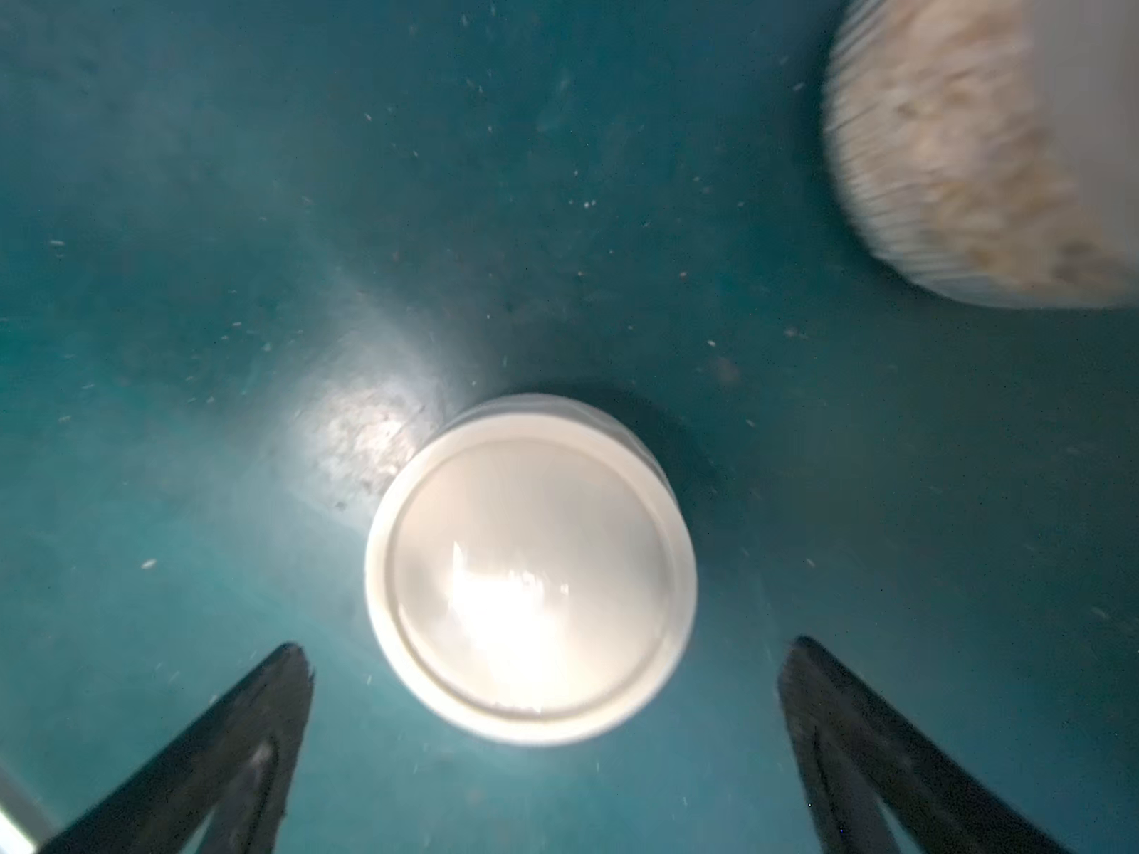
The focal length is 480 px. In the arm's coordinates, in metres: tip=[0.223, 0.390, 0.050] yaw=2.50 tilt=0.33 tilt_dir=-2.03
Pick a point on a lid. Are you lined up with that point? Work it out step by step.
Lid: pixel (529, 556)
Where the gripper would land: (542, 612)
Error right in the image ≈ -0.003 m
Error up in the image ≈ 0.014 m
Image right, in the arm's axes = (cos(yaw), sin(yaw)) = (cos(2.50), sin(2.50)) = (-0.801, 0.598)
Image up, in the arm's axes = (-sin(yaw), cos(yaw)) = (-0.598, -0.801)
Move = error right · image right + error up · image up = -0.003 · (-0.801, 0.598) + 0.014 · (-0.598, -0.801) = (-0.006, -0.013) m
Target = tip + move = (0.223, 0.390) + (-0.006, -0.013) = (0.217, 0.377) m
Length of the move = √((-0.006)² + (-0.013)²) = 0.014 m
Lined up (within 0.02 m)? 0.014 < 0.02, so yes
